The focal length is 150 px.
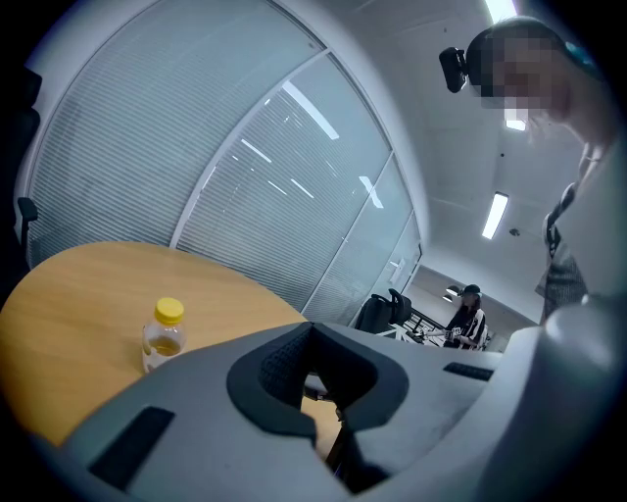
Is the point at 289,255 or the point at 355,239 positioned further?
the point at 355,239

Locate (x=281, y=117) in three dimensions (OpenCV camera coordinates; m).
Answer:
(-0.185, -0.768, 0.670)

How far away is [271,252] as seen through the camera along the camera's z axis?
3.178 feet

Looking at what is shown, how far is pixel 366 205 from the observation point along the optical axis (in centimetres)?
133.8

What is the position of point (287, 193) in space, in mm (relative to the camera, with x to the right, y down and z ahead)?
(-164, -357, 883)

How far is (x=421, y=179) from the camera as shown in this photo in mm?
1915

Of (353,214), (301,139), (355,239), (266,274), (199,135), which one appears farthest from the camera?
(355,239)

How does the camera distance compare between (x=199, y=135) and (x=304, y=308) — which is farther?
(x=304, y=308)

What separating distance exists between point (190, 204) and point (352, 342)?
2.852ft

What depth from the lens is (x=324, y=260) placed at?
1.282 metres

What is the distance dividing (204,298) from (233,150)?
2.333 feet

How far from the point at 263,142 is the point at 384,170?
1199mm

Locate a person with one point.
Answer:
(470, 316)

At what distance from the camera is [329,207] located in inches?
43.47

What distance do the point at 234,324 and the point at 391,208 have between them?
1.845 m

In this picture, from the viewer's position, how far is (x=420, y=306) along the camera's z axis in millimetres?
3940

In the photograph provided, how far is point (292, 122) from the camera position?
715mm

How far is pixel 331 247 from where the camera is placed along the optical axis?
4.180 ft
